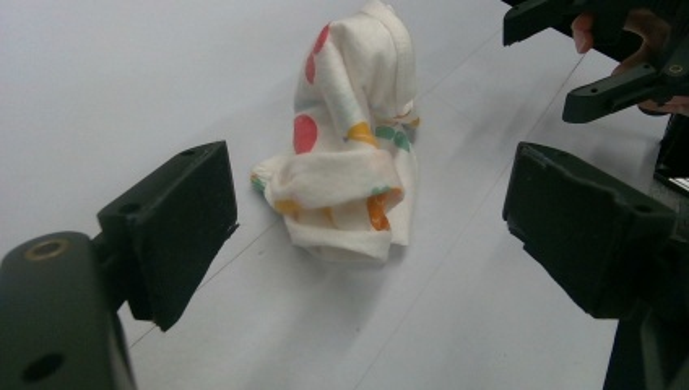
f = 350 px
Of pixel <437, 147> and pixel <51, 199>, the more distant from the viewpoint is pixel <437, 147>.
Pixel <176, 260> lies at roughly 75 millimetres from the camera.
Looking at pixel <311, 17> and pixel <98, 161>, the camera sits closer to pixel <98, 161>.
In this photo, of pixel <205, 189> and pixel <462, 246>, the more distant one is pixel <462, 246>.
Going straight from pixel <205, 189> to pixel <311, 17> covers 315 millimetres.
